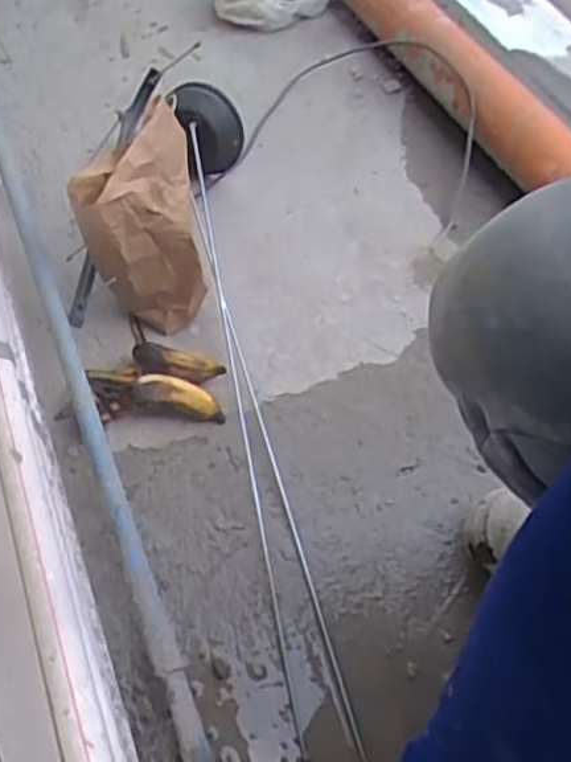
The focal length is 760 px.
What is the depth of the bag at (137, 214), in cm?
79.6
